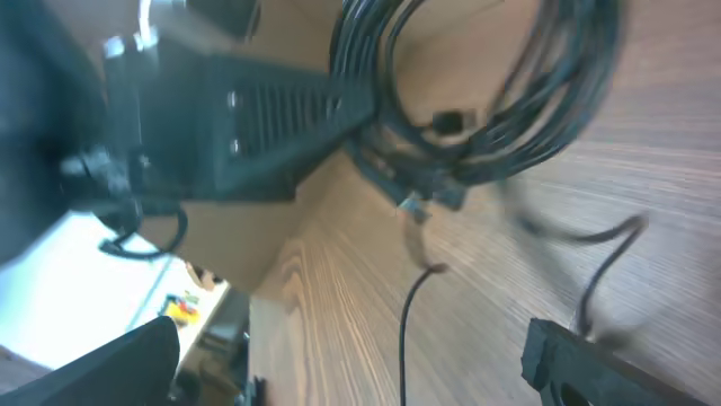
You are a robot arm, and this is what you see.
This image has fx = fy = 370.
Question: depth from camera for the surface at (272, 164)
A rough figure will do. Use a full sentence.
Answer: Seen from the camera, the surface at (272, 164) lies at a depth of 6 inches.

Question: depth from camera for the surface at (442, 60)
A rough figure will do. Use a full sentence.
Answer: Seen from the camera, the surface at (442, 60) lies at a depth of 27 inches.

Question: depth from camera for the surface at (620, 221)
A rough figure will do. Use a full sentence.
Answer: Seen from the camera, the surface at (620, 221) lies at a depth of 10 inches.

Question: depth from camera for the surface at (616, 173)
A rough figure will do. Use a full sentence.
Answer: Seen from the camera, the surface at (616, 173) lies at a depth of 10 inches.

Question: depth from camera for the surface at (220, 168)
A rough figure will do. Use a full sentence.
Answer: Seen from the camera, the surface at (220, 168) lies at a depth of 6 inches.

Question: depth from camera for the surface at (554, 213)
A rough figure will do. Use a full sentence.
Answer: Seen from the camera, the surface at (554, 213) lies at a depth of 11 inches.

